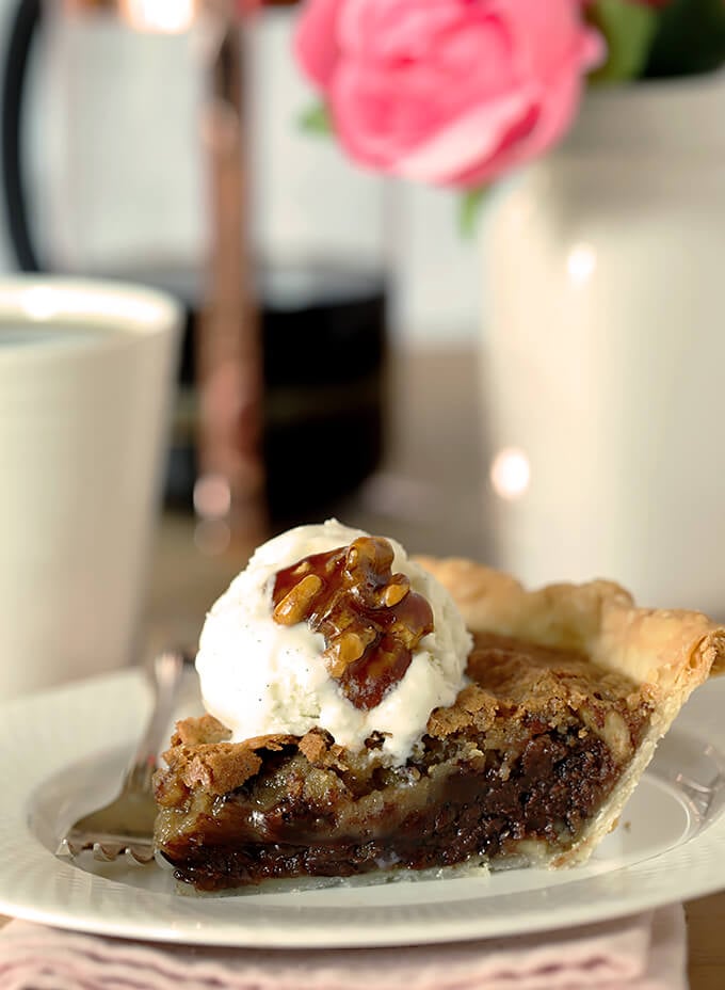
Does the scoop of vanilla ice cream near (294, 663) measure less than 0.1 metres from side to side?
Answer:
yes
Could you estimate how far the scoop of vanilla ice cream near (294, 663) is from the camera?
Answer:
46.6 centimetres
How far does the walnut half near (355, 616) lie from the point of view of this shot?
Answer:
46.5 centimetres
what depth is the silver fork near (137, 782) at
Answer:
50.4 centimetres
